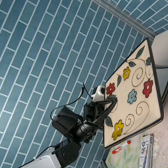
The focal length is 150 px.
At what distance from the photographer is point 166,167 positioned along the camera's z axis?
36.6 cm

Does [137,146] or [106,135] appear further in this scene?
[137,146]

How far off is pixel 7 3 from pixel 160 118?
0.80 metres

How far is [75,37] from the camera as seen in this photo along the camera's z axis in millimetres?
804

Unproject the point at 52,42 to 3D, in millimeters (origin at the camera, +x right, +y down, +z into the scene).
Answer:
(-141, -185, 795)

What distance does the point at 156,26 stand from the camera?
0.75 meters

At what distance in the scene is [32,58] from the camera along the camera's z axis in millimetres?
788

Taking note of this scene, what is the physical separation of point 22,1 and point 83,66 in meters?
0.37

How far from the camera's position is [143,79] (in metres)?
0.31

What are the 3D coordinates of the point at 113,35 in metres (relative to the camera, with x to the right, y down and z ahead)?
(0.171, -0.247, 0.821)

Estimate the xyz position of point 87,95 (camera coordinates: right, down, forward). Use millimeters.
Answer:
(28, 61, 814)

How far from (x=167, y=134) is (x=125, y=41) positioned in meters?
0.56

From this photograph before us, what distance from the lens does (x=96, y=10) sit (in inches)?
31.94

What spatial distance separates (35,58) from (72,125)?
1.431 ft

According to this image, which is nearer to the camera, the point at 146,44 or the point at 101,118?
the point at 146,44

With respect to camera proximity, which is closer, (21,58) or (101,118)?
(101,118)

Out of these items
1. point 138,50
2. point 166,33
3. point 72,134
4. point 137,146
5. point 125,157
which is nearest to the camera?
point 138,50

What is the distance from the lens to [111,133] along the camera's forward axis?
35.8 cm

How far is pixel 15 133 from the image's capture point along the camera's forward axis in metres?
0.79

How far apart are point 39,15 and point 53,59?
0.633 ft

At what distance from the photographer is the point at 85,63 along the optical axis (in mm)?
811

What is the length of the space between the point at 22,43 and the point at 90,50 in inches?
12.30

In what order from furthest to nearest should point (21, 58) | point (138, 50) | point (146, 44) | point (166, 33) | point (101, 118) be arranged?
point (21, 58) → point (166, 33) → point (101, 118) → point (138, 50) → point (146, 44)
